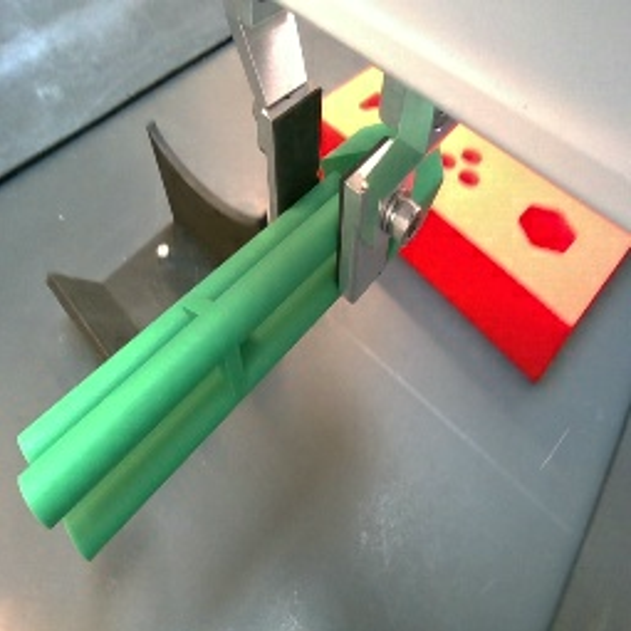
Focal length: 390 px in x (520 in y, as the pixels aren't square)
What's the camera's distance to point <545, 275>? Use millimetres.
Looks like 235 mm.

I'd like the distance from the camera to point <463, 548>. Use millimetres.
It's 211 mm away.

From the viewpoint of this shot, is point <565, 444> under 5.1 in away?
No.

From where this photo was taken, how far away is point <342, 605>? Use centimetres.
Somewhere near 19.9 cm.

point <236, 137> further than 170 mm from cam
Yes.

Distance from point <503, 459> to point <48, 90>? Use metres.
The distance is about 0.476 m.

